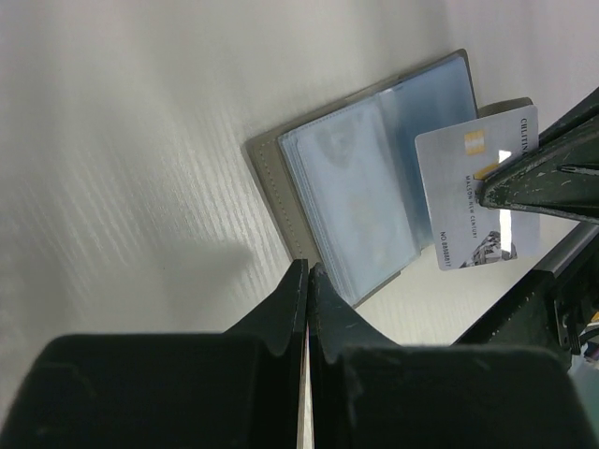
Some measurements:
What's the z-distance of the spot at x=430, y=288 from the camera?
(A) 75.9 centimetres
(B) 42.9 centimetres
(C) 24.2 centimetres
C

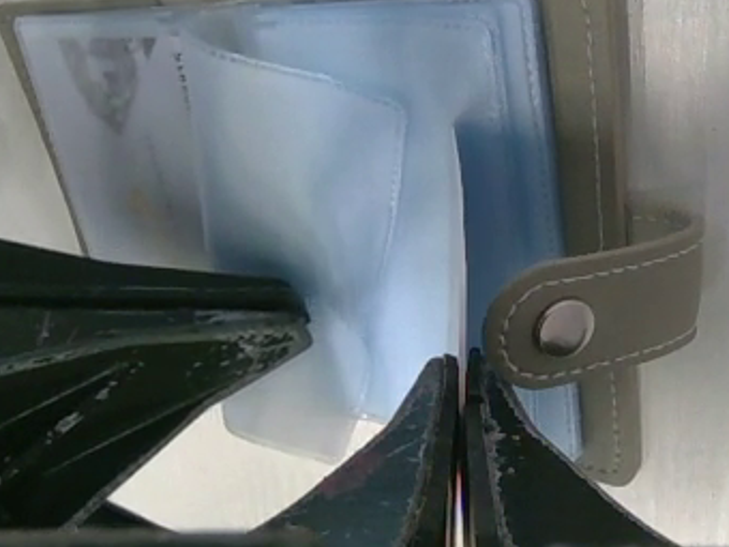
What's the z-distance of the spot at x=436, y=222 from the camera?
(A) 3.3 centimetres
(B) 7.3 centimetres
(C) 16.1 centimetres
C

